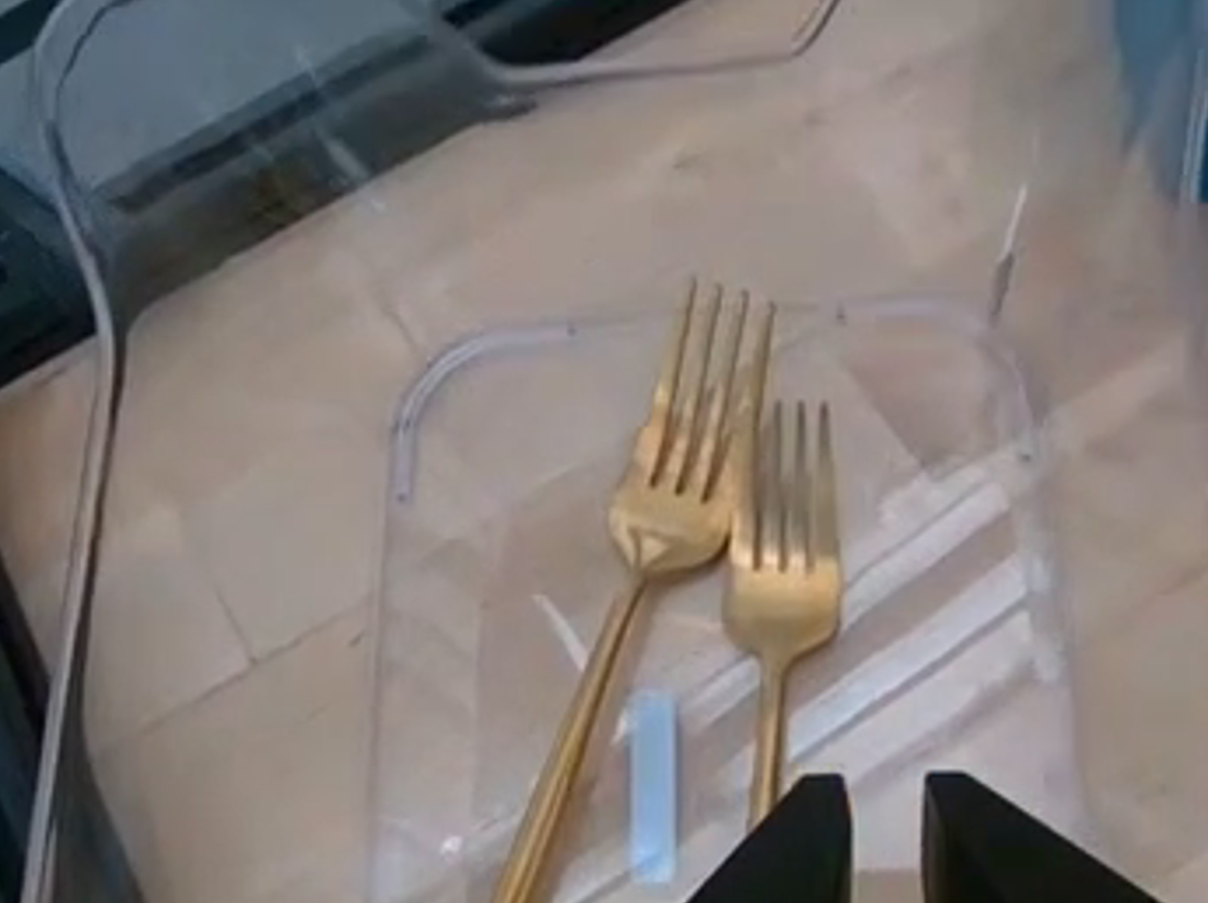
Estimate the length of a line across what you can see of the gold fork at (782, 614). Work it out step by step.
Real size ≈ 2.4 cm
Edges: (726, 614), (838, 614)
Apparent size = 838 − 726 = 112 px
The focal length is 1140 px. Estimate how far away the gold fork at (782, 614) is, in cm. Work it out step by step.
Depth = focal length × real size ÷ apparent size = 1140 × 2.4 ÷ 112 = 24.4 cm
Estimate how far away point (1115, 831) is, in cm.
22.5
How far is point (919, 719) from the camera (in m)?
0.23
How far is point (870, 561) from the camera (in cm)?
24.4
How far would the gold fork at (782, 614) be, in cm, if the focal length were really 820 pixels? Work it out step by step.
Depth = focal length × real size ÷ apparent size = 820 × 2.4 ÷ 112 = 17.6 cm
